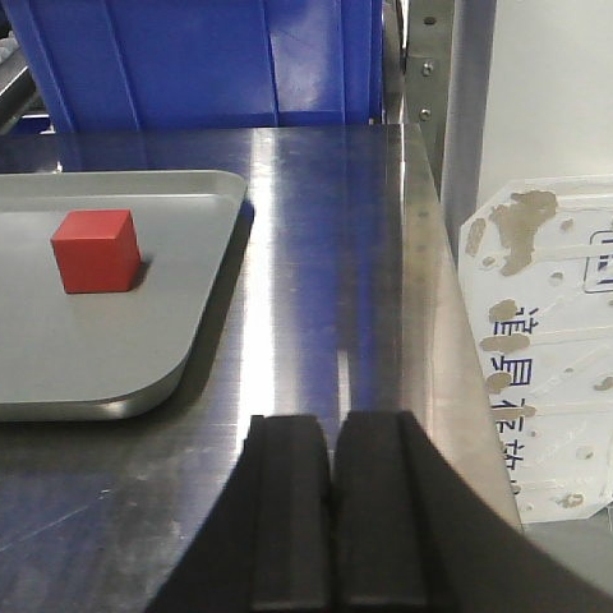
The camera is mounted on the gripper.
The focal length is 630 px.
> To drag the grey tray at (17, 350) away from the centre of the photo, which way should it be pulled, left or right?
left
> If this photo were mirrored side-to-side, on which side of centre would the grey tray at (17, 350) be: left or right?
right
